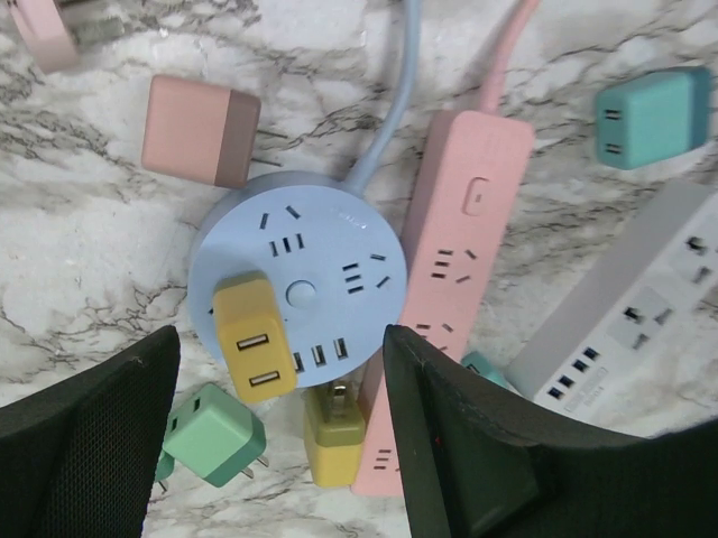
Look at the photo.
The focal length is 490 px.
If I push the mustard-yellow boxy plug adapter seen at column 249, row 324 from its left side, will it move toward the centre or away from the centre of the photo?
toward the centre
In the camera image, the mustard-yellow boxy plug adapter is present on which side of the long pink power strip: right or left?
left
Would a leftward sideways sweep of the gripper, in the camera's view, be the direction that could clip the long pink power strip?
no
